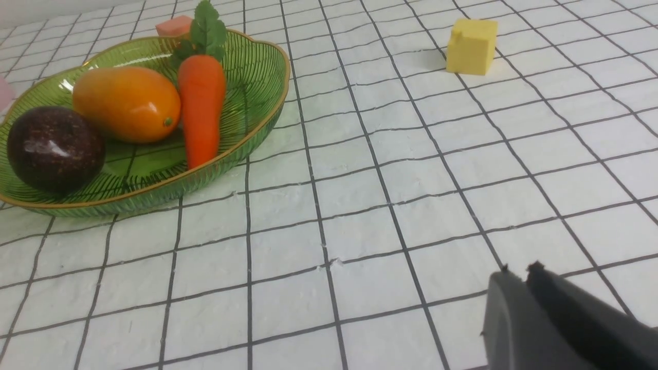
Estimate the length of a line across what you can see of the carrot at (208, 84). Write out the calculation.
Physical span ≈ 3.8 cm
Endpoints: (178, 84), (225, 84)
Apparent span = 225 - 178 = 47 px
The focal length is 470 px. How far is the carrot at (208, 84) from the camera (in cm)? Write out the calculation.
Depth = focal length * physical span / apparent span = 470 * 3.8 / 47 = 38.0 cm
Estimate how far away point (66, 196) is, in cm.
35.6
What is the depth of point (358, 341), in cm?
23.8
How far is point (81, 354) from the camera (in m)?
0.256
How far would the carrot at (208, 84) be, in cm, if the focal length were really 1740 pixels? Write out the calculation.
Depth = focal length * physical span / apparent span = 1740 * 3.8 / 47 = 140.7 cm
